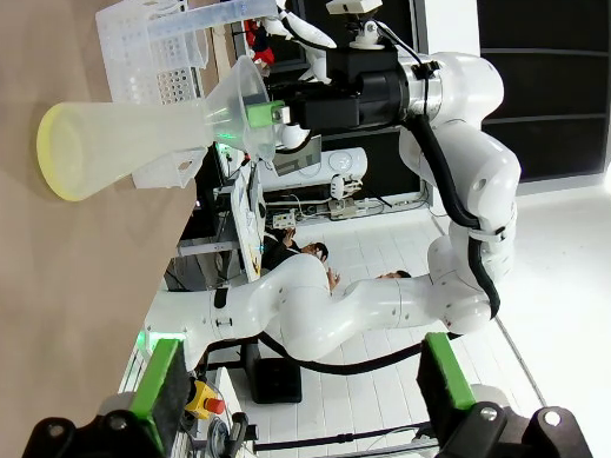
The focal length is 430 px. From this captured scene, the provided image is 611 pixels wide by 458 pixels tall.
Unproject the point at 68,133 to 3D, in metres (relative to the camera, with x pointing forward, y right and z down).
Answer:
(0.365, -0.231, -0.093)

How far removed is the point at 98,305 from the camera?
1.438 feet

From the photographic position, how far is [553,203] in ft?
16.004

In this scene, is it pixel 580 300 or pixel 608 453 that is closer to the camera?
pixel 608 453

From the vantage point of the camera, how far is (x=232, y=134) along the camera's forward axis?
0.386m

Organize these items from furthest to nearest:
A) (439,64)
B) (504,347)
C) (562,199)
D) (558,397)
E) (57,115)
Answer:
(562,199) > (504,347) > (558,397) > (439,64) > (57,115)

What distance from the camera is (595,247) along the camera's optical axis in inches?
157.46

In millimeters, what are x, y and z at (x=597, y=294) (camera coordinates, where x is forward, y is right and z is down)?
(3400, 2810, 639)

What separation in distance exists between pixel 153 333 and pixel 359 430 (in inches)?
89.43

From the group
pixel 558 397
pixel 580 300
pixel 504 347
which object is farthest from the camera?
pixel 580 300

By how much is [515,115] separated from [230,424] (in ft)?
16.123

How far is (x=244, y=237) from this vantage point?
206.5cm

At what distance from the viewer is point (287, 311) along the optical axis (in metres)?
0.827

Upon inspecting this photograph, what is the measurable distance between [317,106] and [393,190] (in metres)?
5.067

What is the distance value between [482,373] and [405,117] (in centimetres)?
305.0

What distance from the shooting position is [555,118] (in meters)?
4.723

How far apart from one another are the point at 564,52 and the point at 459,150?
5.324 metres

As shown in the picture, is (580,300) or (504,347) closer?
(504,347)

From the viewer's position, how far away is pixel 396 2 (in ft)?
13.430

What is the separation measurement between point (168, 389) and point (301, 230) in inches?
197.76

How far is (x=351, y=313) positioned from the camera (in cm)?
82.0

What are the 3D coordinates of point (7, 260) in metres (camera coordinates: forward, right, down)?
(0.290, -0.244, 0.026)
